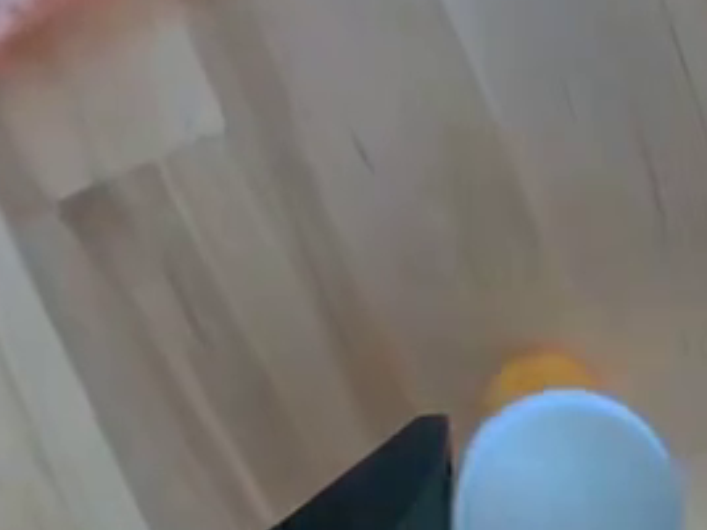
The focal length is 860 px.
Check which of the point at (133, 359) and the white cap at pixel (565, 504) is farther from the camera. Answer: point at (133, 359)
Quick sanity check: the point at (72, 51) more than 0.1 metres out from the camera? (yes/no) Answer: Yes.
